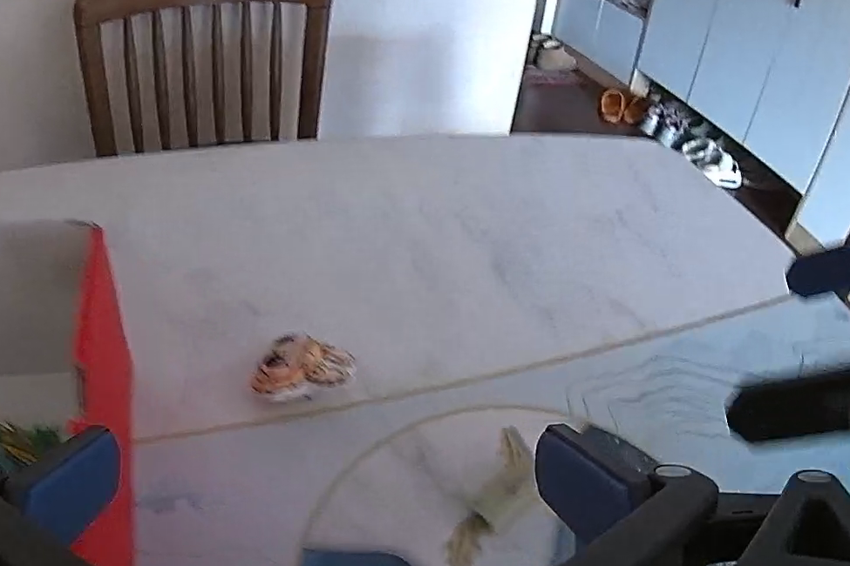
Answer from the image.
the small orange-and-white packet-the wooden chair closer to camera - The small orange-and-white packet.
the small orange-and-white packet overall length - 56 mm.
